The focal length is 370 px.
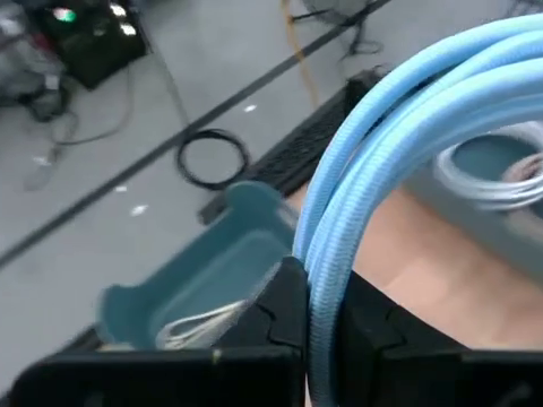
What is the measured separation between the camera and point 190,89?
1.99m

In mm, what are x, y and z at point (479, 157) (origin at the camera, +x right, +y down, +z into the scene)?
(251, -55, 437)

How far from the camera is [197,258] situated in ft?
1.34

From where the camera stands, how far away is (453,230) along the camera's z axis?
0.40 meters

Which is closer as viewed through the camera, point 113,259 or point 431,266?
point 431,266

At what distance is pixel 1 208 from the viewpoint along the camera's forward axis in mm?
1753

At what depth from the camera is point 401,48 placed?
184.7 centimetres

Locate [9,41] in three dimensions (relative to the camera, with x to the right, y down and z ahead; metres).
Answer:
(-1.522, -0.943, 2.138)

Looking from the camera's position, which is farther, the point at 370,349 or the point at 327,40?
the point at 327,40

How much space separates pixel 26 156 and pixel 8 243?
0.54 metres

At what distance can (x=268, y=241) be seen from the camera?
1.401 ft

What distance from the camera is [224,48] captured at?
84.92 inches

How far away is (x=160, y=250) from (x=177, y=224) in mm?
125

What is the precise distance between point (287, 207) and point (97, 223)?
4.752 ft

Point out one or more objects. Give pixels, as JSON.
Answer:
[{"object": "blue cable coil", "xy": [410, 148]}]

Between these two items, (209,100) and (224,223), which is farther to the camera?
(209,100)

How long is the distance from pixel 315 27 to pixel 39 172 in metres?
1.67

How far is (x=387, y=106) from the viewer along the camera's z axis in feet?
0.28
